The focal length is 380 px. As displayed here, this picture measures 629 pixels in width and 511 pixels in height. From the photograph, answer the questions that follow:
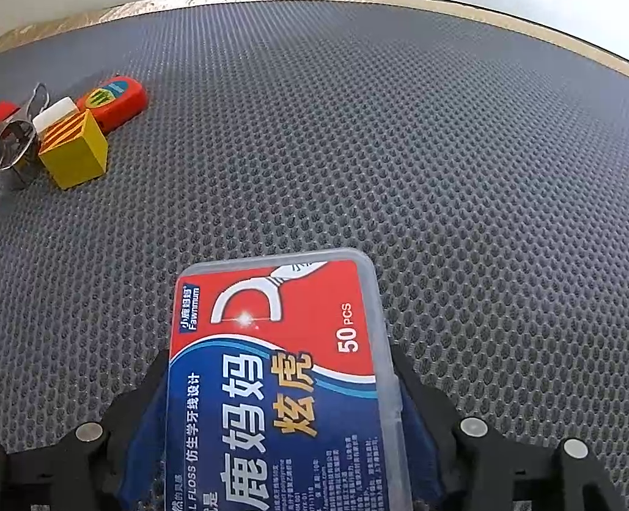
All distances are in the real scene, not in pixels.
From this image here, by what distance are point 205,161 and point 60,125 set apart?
0.094 metres

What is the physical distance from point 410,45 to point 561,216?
6.56 inches

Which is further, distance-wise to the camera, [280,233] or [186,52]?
[186,52]

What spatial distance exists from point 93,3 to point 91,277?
524 mm

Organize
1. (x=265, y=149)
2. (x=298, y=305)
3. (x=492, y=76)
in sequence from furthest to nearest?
(x=492, y=76)
(x=265, y=149)
(x=298, y=305)

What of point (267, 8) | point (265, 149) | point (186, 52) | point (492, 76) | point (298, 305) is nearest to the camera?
point (298, 305)

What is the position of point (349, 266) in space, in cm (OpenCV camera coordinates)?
(1.0, 0.3, 10.8)

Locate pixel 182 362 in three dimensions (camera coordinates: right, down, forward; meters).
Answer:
(-0.035, 0.029, 0.094)

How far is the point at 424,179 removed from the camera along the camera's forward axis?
16.5 cm

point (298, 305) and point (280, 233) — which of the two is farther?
point (280, 233)

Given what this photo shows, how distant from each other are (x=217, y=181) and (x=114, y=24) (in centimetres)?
32.9

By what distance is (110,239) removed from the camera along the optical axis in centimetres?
15.4

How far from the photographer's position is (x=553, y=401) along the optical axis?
0.109m

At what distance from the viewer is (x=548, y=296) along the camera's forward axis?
13.3 centimetres

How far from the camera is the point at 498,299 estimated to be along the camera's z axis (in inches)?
5.24

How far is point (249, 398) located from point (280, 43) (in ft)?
0.815

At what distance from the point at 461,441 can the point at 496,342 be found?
0.063 meters

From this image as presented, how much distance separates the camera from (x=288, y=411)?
0.087 meters

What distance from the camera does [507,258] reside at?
144 mm

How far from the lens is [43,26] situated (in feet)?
1.307

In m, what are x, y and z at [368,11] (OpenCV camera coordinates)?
(0.053, -0.212, 0.278)

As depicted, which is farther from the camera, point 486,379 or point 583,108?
point 583,108

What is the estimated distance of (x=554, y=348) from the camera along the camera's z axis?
12.1cm
